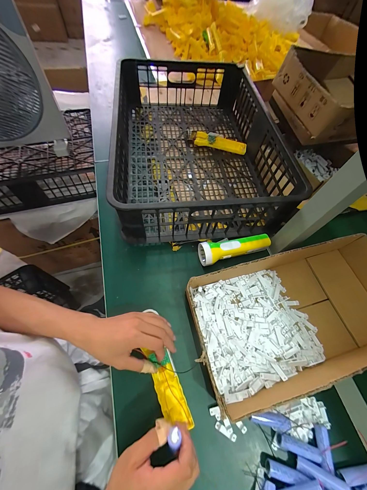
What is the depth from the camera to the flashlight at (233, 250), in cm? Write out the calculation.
Edges: (198, 255), (270, 241)
True size across the line of sight ≈ 17.3 cm
Size in pixels = √((270 − 198)² + (255 − 241)²) = 73 px
Focal length ≈ 190 px
Distance = focal length × true size / size in pixels = 190 × 17.3 / 73 = 45.0 cm
